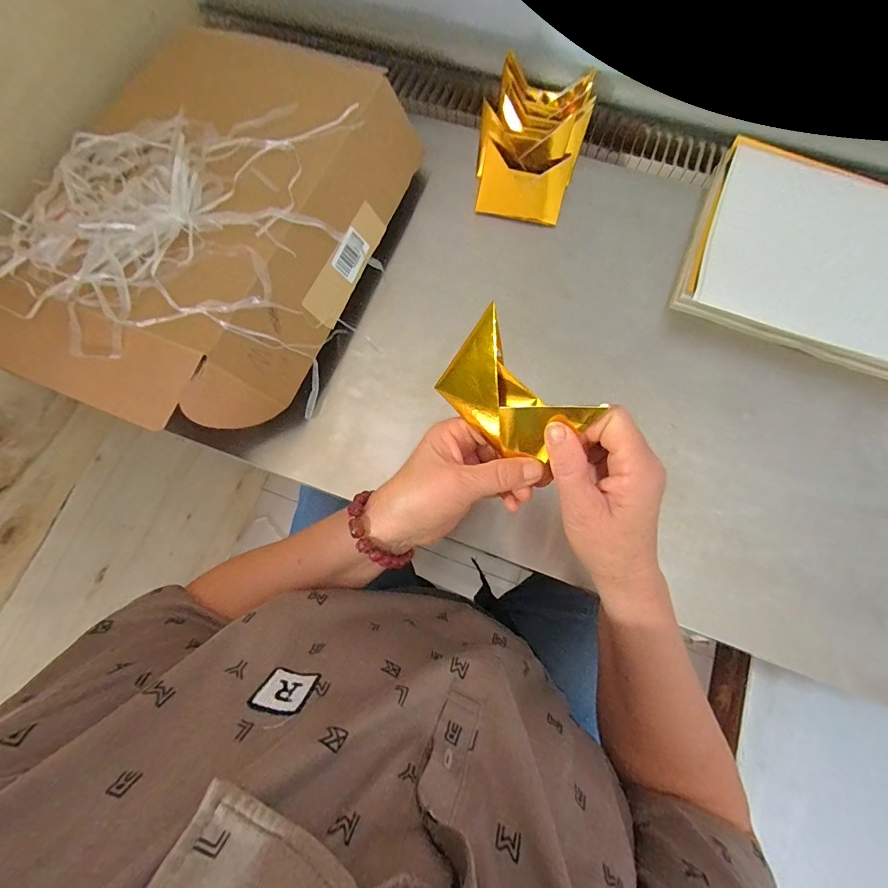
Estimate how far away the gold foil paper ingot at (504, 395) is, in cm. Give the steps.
Endpoints: (472, 328), (586, 430)
True span ~ 10.7 cm
Apparent span = sqrt((586 - 472)**2 + (430 - 328)**2) = 153 px
Focal length ~ 400 px
Distance = focal length * true span / apparent span = 400 * 10.7 / 153 = 28.0 cm
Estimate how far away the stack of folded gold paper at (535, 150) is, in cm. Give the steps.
Endpoints: (512, 52), (478, 214)
True span ~ 19.1 cm
Apparent span = sqrt((512 - 478)**2 + (214 - 52)**2) = 166 px
Distance = focal length * true span / apparent span = 400 * 19.1 / 166 = 46.0 cm
